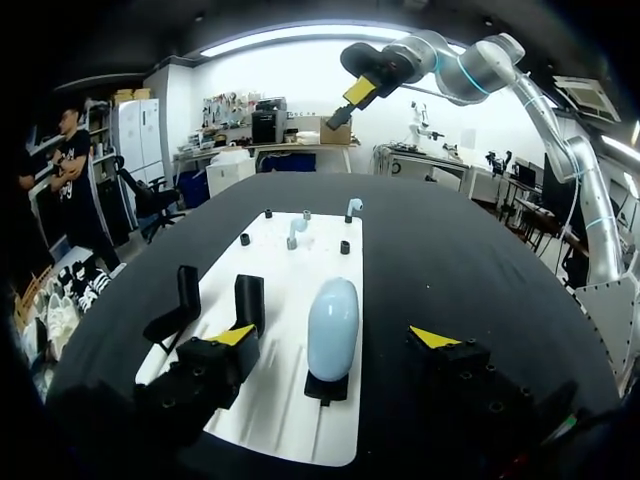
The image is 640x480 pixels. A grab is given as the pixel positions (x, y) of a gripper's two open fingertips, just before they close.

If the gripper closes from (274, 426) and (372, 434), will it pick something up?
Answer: No

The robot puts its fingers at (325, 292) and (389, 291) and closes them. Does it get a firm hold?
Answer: No

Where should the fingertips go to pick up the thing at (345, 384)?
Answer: [[290, 341], [373, 348]]

